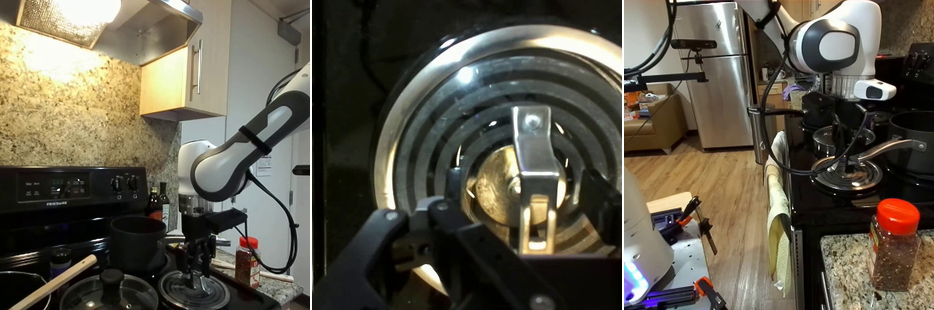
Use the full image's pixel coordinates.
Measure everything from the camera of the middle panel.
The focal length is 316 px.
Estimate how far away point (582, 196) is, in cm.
17.4
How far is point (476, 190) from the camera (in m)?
0.19
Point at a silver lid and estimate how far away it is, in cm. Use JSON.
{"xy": [528, 37], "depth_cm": 16.0}
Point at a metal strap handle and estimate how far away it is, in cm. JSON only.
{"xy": [534, 160], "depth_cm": 15.2}
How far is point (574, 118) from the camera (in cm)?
17.2
